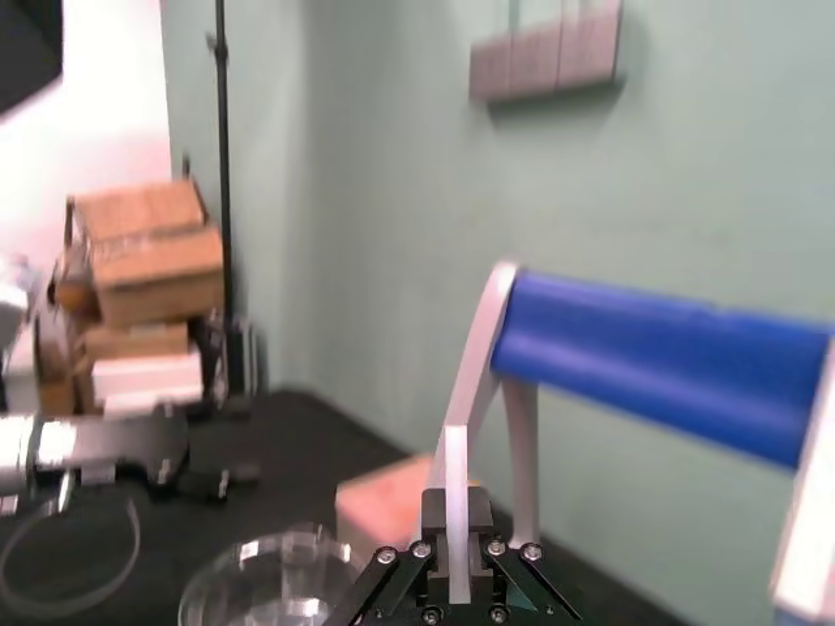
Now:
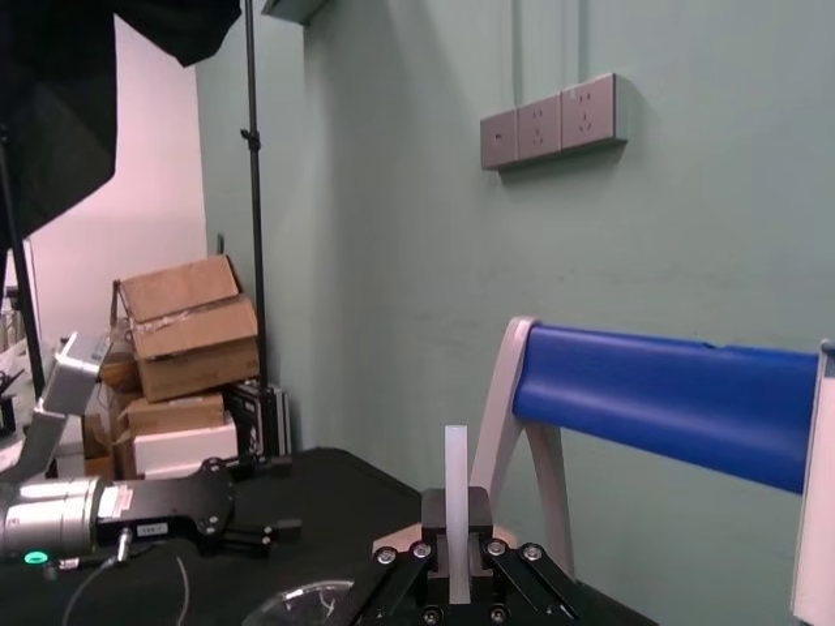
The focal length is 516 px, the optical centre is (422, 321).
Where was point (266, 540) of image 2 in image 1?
[222, 493]
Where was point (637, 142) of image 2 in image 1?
[637, 85]
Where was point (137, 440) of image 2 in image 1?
[95, 370]
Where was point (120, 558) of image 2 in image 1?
[61, 507]
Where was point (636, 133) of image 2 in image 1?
[636, 75]
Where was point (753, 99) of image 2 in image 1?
[768, 42]
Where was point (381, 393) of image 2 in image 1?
[351, 333]
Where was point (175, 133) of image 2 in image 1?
[136, 39]
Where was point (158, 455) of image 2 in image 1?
[117, 386]
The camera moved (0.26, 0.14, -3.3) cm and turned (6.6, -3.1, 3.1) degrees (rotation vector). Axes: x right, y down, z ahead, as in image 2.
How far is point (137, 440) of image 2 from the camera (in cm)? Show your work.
In image 1: (95, 370)
Lens distortion: small
Without the rotation = (95, 370) rotated by (-6.6, 3.1, -3.1) degrees = (132, 445)
Disparity in x = 132 - 137 = -5 px, too small to triangulate
Depth by eye ≈ 157.0 cm
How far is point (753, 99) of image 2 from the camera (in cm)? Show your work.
In image 1: (768, 42)
Lens distortion: small
Without the rotation = (768, 42) rotated by (-6.6, 3.1, -3.1) degrees = (775, 88)
Disparity in x = 775 - 753 = 22 px
Pixels from centre = 775 - 422 = 353 px
Depth = (focal length · move right - pixels from centre · move ahead) / disparity = (516 · 0.26 - 353 · (-3.3)) / 22 = (134.16 - (-1164.9)) / 22 = 1299.06 / 22 = 59.0 cm
